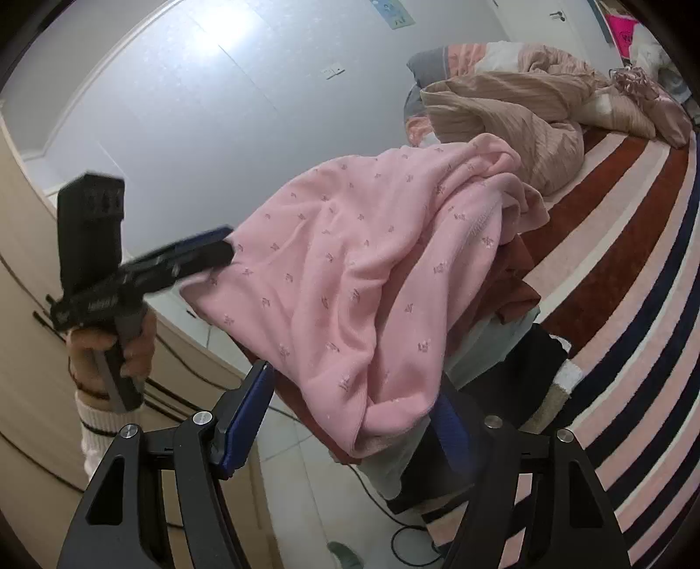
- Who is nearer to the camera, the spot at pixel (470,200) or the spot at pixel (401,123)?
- the spot at pixel (470,200)
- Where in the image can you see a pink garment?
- (350,280)
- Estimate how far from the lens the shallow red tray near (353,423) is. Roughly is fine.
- not in this picture
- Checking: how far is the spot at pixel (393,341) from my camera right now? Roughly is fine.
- 5 inches
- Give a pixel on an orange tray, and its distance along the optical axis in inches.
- not in frame
